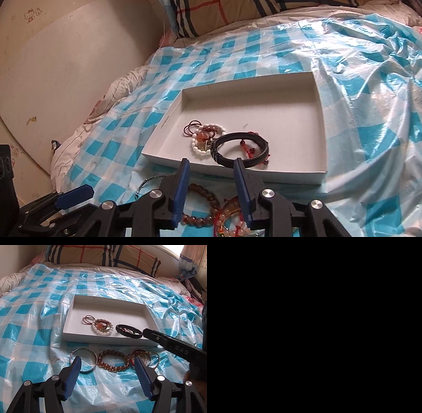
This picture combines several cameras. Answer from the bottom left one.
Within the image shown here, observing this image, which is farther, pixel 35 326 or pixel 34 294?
pixel 34 294

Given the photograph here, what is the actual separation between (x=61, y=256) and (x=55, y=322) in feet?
2.648

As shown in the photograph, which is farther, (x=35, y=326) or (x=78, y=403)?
(x=35, y=326)

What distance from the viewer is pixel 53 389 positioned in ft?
0.200

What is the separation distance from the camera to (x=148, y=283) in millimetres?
740

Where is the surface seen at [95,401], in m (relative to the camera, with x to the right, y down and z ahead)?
(-0.014, 0.120, 0.139)

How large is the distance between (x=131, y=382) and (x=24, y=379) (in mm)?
230

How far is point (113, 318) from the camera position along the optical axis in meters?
0.351

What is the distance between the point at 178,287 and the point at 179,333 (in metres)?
0.931

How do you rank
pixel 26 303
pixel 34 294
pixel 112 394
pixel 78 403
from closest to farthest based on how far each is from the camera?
pixel 78 403 → pixel 112 394 → pixel 26 303 → pixel 34 294

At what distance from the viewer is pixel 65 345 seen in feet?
0.804

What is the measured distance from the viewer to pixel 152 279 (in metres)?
0.812

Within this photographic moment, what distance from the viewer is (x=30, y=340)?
231 mm

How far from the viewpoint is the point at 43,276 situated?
0.538m

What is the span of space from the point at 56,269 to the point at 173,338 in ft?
2.831

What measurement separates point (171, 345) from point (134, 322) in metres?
0.247

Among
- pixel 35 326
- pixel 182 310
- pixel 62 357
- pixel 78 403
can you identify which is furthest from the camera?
pixel 182 310

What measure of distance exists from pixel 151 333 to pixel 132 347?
4.44 inches

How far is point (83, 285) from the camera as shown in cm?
51.2

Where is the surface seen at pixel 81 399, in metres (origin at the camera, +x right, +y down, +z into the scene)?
(-0.038, 0.118, 0.138)

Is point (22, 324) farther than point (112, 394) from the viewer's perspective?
Yes

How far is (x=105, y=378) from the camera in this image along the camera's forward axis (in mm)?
194

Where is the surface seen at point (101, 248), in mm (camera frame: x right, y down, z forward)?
(-29, -752, 734)
